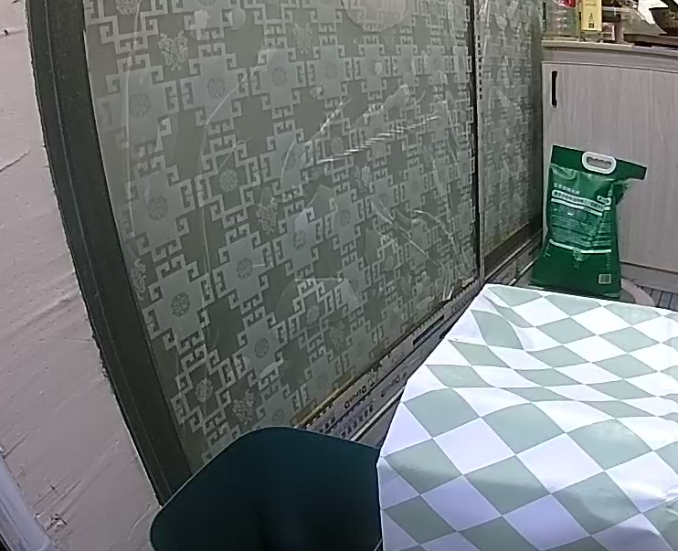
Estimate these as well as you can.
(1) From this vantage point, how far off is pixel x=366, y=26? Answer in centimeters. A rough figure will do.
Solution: About 86 cm.
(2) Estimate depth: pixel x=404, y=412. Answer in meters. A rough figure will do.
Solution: Somewhere near 0.33 m.
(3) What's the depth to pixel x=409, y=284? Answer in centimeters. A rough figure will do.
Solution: Around 110 cm.
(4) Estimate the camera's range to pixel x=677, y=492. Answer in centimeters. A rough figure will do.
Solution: Its depth is about 23 cm.
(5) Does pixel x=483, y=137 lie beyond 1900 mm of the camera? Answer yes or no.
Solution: no
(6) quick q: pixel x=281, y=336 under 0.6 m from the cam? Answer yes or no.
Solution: no
